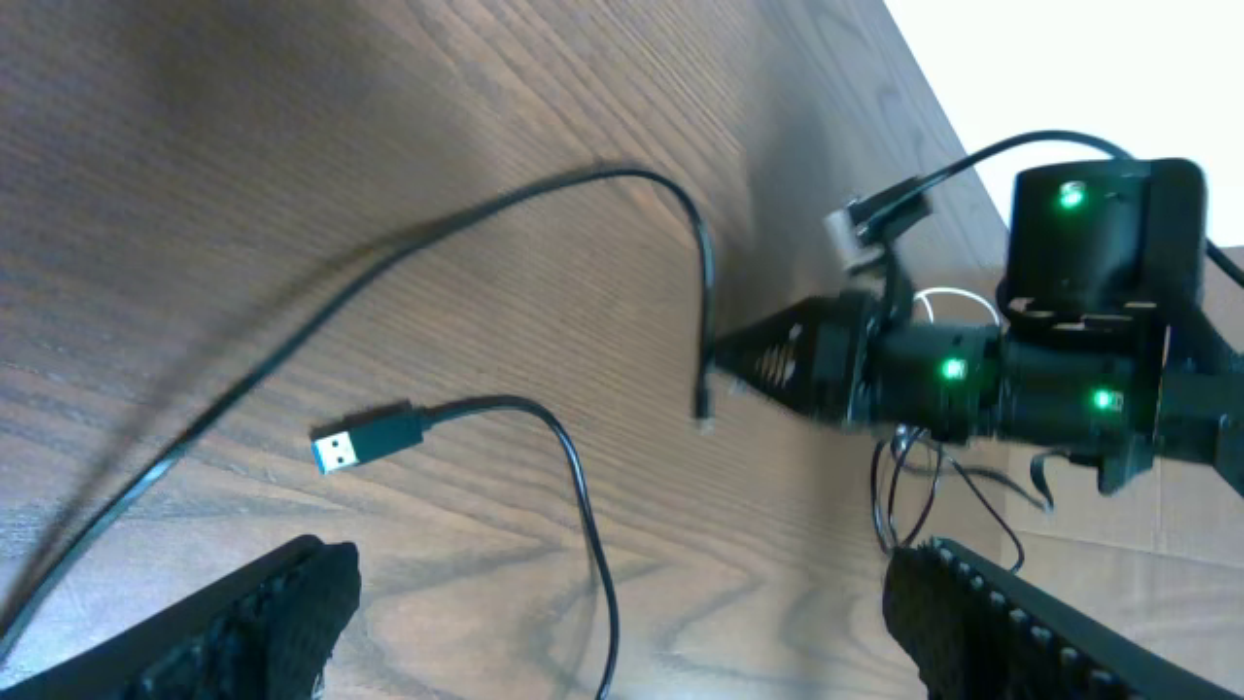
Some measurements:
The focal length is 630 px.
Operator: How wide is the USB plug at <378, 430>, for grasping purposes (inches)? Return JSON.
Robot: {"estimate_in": 0.7}
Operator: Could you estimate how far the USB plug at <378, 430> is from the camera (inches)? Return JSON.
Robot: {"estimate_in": 9.4}
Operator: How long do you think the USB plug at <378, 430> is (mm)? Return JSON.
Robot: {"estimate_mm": 42}
